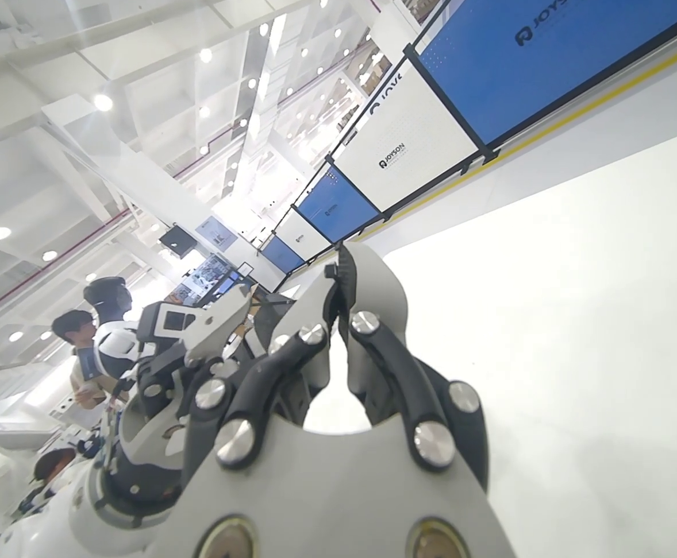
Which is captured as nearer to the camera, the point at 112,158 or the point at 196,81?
the point at 112,158

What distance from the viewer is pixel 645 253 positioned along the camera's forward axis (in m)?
0.23

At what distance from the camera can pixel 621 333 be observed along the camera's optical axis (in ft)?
0.69

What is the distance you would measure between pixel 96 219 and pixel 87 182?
110.7cm

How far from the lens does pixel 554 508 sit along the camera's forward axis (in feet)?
0.58

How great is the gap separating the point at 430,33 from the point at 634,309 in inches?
94.42

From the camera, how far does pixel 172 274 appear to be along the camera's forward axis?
20.443 feet

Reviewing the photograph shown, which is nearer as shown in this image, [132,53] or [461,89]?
[461,89]

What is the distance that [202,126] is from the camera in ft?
21.93

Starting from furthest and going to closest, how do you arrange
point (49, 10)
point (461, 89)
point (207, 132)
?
point (207, 132) → point (49, 10) → point (461, 89)

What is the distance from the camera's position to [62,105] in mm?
4188

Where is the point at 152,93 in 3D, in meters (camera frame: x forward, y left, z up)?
(5.412, 3.981, 4.015)

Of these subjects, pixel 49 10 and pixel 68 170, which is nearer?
pixel 49 10

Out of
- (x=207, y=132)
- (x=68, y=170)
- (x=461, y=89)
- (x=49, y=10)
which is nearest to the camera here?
(x=461, y=89)

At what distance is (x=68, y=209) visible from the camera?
231.69 inches

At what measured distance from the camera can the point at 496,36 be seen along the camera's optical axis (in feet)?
5.17

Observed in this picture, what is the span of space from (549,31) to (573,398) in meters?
2.30

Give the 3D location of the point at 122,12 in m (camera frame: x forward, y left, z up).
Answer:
(4.695, 4.106, 5.081)

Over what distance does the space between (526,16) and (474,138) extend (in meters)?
0.75

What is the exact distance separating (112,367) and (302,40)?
893.0 centimetres

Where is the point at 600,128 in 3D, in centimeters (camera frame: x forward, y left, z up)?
(133.8, -144.6, 82.8)

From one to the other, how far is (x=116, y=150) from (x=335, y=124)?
5186 millimetres

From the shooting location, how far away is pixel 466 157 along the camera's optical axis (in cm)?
222.8
